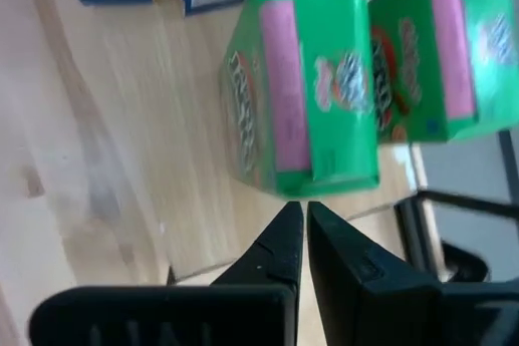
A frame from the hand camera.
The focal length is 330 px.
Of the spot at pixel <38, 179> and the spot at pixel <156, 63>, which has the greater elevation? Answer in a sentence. It's the spot at pixel <156, 63>.
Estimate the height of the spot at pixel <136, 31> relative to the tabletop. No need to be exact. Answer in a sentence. It's 4 cm up.
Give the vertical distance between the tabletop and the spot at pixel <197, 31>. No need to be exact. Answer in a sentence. Its height is 4 cm.
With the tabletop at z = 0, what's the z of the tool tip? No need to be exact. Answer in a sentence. The tips are 16 cm up.
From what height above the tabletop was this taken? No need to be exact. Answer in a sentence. It's 27 cm up.
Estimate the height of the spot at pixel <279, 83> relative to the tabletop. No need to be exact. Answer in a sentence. Its height is 16 cm.
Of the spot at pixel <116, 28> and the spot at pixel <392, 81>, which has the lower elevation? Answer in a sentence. It's the spot at pixel <116, 28>.
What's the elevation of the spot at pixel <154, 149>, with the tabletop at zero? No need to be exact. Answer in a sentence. Its height is 4 cm.
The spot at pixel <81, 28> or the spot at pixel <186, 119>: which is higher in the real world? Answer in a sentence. It's the spot at pixel <186, 119>.
